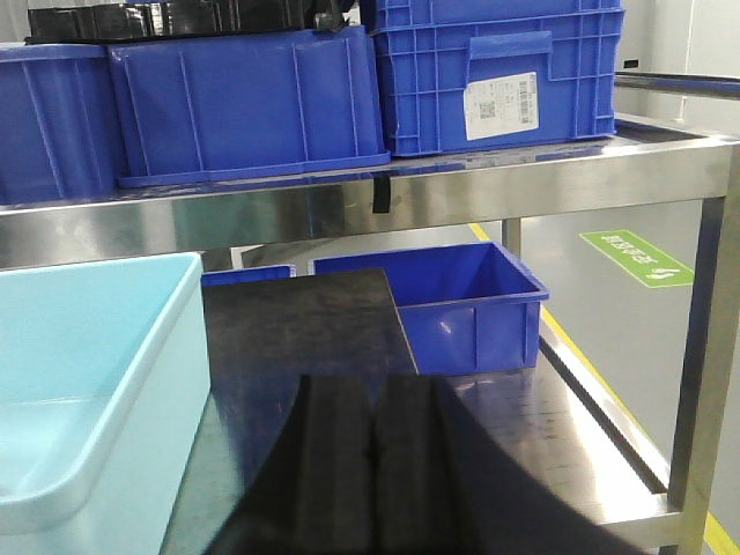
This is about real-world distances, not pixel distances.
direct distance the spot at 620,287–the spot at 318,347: 255.0 cm
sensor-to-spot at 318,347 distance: 47.1 cm
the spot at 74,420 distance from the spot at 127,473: 18.7 cm
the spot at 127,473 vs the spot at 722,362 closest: the spot at 127,473
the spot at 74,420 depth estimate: 39.7 cm
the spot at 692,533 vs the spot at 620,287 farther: the spot at 620,287
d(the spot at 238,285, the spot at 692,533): 67.4 cm
